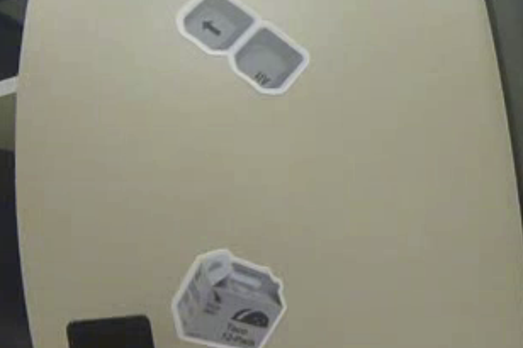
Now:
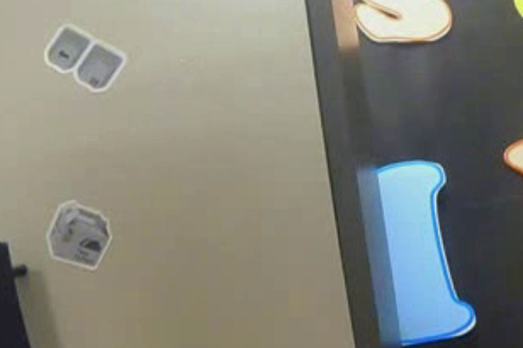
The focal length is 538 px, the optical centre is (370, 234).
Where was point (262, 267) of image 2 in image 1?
[454, 327]
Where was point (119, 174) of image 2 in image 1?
[290, 215]
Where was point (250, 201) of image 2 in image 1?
[446, 254]
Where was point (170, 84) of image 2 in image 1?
[356, 115]
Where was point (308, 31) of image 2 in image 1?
[505, 73]
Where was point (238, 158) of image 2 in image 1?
[434, 207]
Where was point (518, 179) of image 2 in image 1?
out of view
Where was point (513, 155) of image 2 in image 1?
out of view
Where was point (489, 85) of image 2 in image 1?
out of view
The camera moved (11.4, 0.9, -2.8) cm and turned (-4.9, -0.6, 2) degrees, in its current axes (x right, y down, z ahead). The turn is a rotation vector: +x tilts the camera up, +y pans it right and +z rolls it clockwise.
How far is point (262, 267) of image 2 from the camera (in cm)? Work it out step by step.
In image 1: (454, 327)
Lens distortion: too large to triangulate
Depth by eye: about 31.4 cm
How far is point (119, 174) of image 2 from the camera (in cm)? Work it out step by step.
In image 1: (290, 215)
Lens distortion: too large to triangulate
Depth by eye: about 30.1 cm
